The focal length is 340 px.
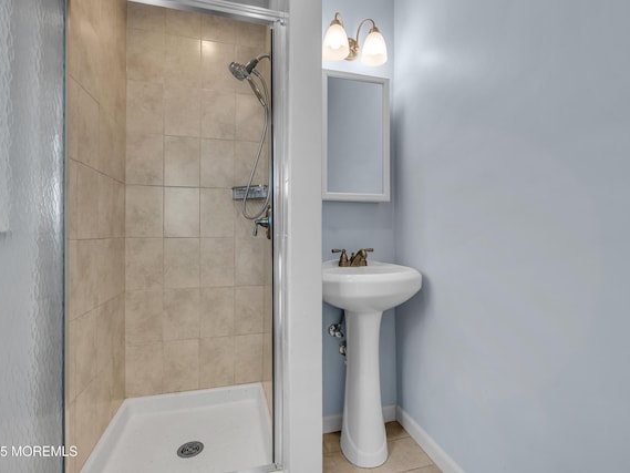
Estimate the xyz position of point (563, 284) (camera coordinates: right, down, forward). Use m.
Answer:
(0.68, 0.13, 0.91)

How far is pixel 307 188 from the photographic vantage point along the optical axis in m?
1.22

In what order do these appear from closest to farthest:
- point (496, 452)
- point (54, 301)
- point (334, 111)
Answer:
point (54, 301)
point (496, 452)
point (334, 111)

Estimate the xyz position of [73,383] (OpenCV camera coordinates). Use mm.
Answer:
(-801, 489, 1137)

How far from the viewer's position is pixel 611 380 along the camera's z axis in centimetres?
80

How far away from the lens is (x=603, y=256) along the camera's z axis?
0.81m

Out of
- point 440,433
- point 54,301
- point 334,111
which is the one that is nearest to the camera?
point 54,301

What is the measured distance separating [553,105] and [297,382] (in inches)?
46.9

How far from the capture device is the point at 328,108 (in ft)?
5.52

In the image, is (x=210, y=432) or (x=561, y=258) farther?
(x=210, y=432)

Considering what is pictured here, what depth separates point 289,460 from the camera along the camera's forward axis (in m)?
1.23

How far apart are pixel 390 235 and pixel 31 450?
1.54 metres

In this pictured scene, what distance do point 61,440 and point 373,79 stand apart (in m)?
1.83

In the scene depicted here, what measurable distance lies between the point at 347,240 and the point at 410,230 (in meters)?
0.32

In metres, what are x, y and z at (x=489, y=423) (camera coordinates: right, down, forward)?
(0.61, 0.65, 1.16)

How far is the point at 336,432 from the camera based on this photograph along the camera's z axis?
1687mm

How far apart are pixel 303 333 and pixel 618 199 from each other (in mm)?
978

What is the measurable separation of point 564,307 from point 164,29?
2048 millimetres

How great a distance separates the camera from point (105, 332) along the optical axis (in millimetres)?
1488

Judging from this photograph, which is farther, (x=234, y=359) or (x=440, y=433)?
(x=234, y=359)

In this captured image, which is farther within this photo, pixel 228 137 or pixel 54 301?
pixel 228 137

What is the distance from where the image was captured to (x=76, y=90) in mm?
1151

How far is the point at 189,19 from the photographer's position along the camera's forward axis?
161 centimetres
